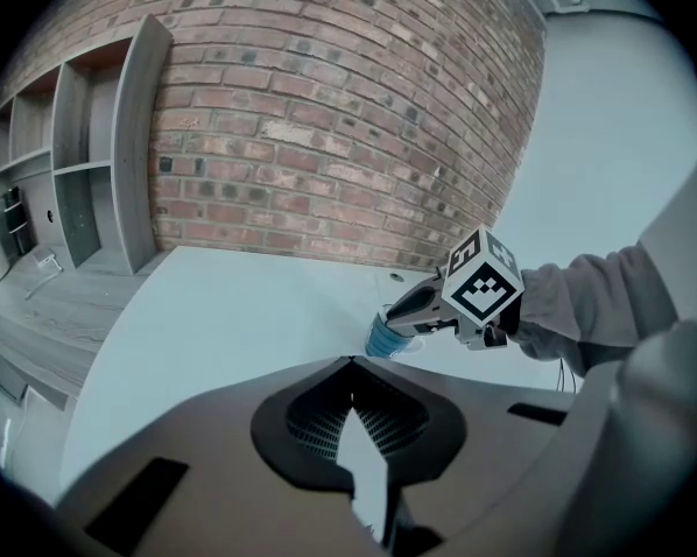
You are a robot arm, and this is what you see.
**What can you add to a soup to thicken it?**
Cornstarch mixed with cold water

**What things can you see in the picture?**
There is a white table, a brick wall, grey wooden shelves, a blue object, a gripper with a patterned cube, and an arm in a grey sleeve.

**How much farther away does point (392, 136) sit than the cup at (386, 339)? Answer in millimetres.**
127

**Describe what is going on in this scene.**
A hand-held gripper with a black-and-white patterned cube on it is gripping a blue object on a white table. An arm in a grey sleeve reaches in from the right. Behind the table are a brick wall and some wooden shelving.

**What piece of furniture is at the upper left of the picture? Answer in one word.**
Shelf

